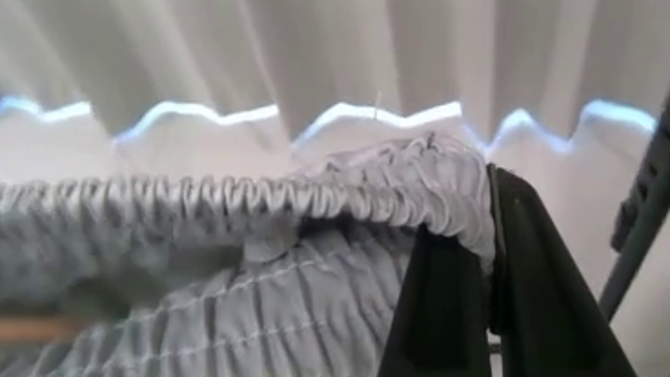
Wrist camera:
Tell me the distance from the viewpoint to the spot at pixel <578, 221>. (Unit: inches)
Maybe 42.8 in.
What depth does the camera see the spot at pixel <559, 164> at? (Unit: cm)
117.9 cm, roughly.
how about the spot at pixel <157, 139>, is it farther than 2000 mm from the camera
no
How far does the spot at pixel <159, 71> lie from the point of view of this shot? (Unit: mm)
Roughly 1338 mm from the viewpoint.
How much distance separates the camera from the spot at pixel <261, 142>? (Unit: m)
1.340 m.
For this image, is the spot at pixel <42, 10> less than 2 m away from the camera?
yes
